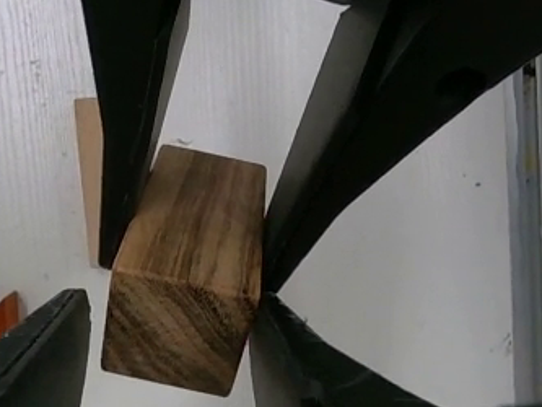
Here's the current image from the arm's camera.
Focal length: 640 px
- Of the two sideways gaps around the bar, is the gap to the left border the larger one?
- no
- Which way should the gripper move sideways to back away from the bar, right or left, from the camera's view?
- right
